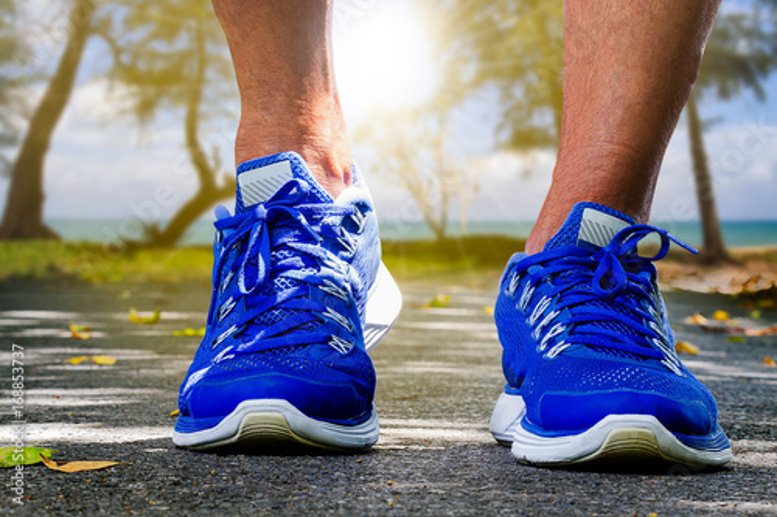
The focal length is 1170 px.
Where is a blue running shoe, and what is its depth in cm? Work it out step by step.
Location: (291, 317)
Edge pixels: (269, 444), (303, 162)
Span in the image = sqrt((303 - 269)^2 + (444 - 162)^2) = 284 px
True span: about 16.7 cm
Depth = focal length * true span / span in the image = 1170 * 16.7 / 284 = 68.8 cm
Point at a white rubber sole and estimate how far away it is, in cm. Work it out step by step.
Location: (595, 440)
Edge pixels: (490, 427), (729, 455)
Span in the image = sqrt((729 - 490)^2 + (455 - 427)^2) = 241 px
True span: about 12.5 cm
Depth = focal length * true span / span in the image = 1170 * 12.5 / 241 = 60.7 cm
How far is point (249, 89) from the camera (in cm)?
75.2
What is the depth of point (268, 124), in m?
0.745
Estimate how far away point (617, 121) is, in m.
0.698
